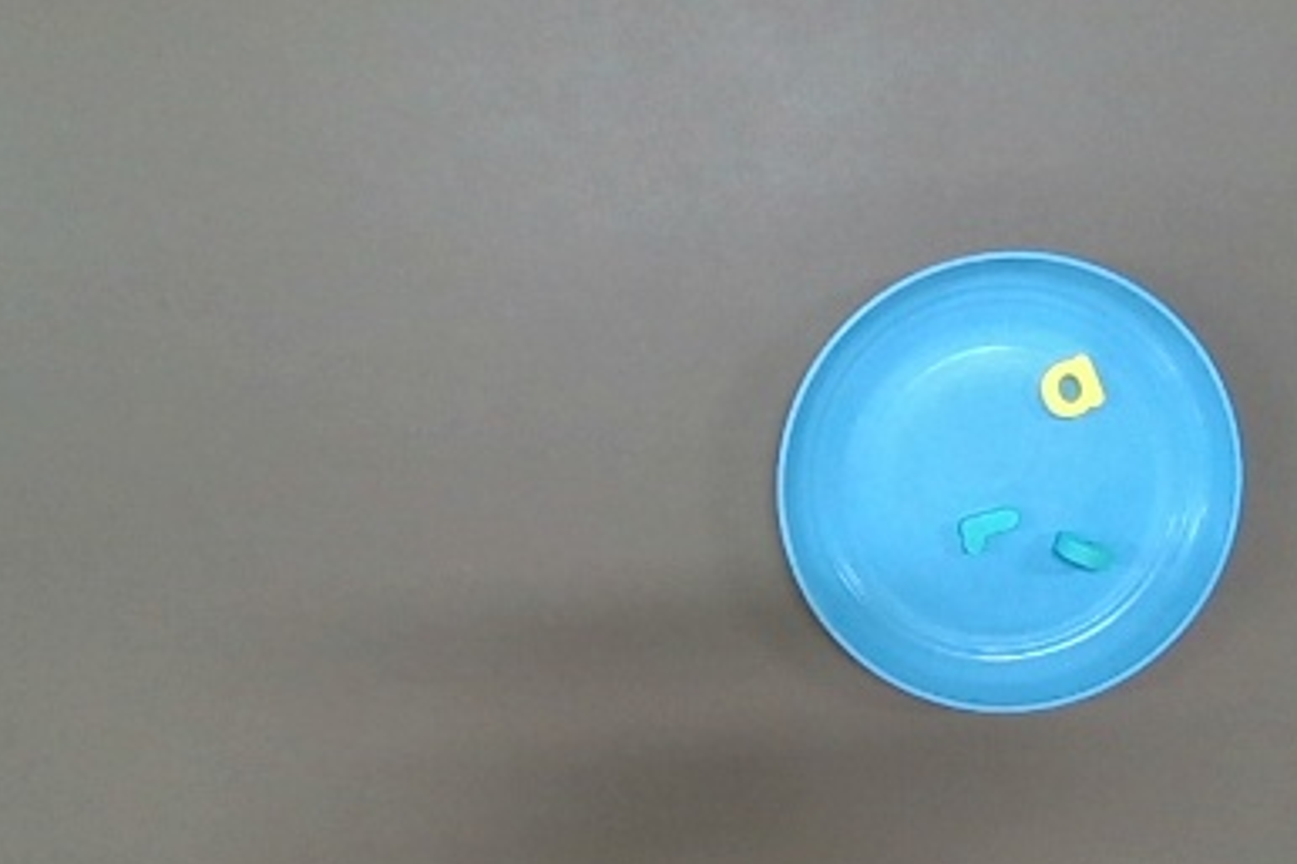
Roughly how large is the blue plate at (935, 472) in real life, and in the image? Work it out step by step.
Real span ≈ 19.8 cm
Opposite edges: (777, 482), (1241, 482)
Apparent span = 1241 − 777 = 464 px
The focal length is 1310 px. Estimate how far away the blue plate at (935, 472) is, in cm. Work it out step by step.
Distance from the camera = focal length × real span / apparent span = 1310 × 19.8 / 464 = 55.9 cm
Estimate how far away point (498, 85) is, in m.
0.552
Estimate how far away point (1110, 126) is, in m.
0.555
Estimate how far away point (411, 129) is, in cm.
55.5
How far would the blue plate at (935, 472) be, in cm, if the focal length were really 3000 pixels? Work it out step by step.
Distance from the camera = focal length × real span / apparent span = 3000 × 19.8 / 464 = 128.0 cm
